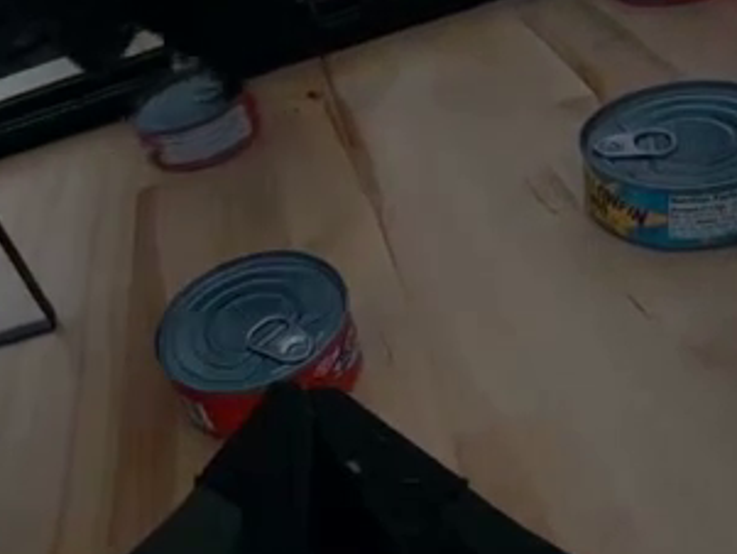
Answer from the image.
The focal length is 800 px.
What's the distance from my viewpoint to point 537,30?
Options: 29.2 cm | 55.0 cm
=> 55.0 cm
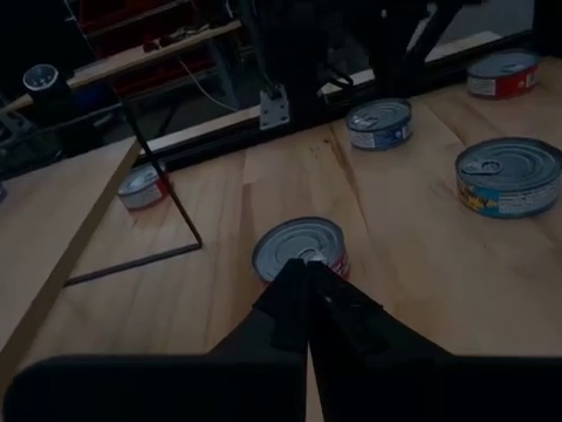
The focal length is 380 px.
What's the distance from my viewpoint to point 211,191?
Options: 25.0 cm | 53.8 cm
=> 53.8 cm
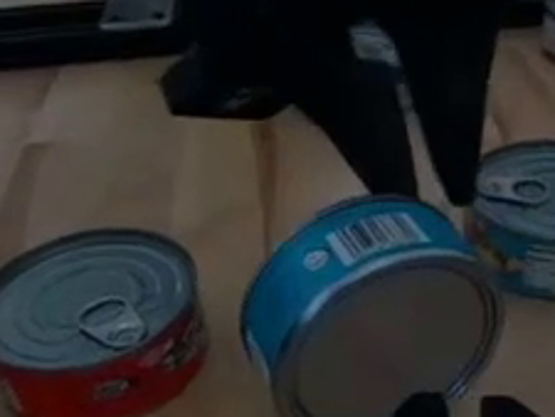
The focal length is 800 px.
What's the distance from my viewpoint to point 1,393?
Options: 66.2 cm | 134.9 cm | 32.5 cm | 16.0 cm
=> 32.5 cm
